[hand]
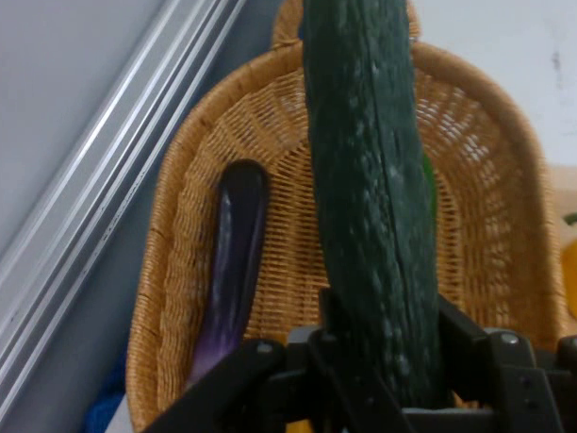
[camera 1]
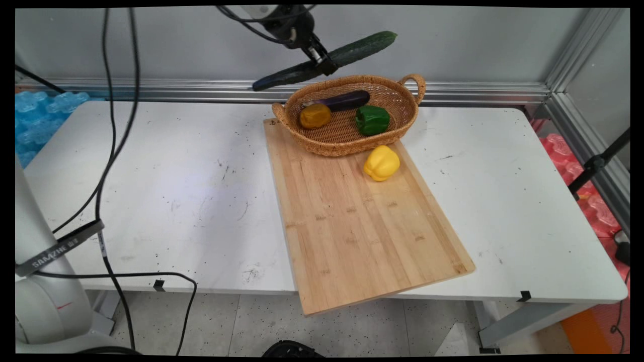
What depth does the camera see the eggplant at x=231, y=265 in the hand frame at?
40.1 centimeters.
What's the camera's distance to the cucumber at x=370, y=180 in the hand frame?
14.0 centimeters.
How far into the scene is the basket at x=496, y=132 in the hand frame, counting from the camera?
38.4 centimeters.
